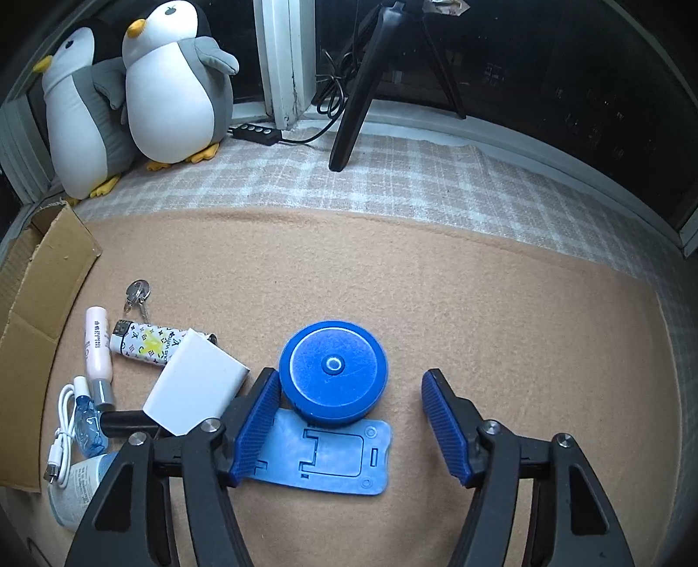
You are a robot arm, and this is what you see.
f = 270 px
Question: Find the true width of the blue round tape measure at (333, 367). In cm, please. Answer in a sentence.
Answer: In reality, the blue round tape measure at (333, 367) is 4.7 cm wide.

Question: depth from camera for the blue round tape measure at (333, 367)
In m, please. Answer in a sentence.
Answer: Measured from the camera, the blue round tape measure at (333, 367) is 0.114 m away.

